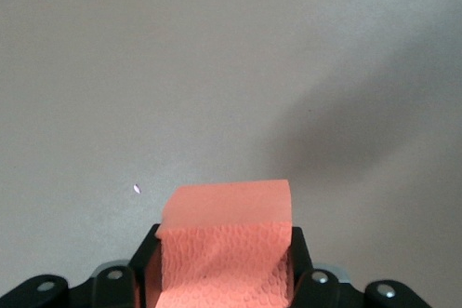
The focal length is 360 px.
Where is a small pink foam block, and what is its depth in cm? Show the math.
Position in the image: (224, 234)
Edge pixels: (162, 259), (287, 259)
Span in pixels = 287 - 162 = 125 px
Physical span ≈ 4.9 cm
Distance from the camera = focal length · physical span / span in pixels = 360 · 4.9 / 125 = 14.1 cm
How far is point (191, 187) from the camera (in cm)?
19.0
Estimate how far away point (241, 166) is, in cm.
32.7
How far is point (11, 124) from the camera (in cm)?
34.3
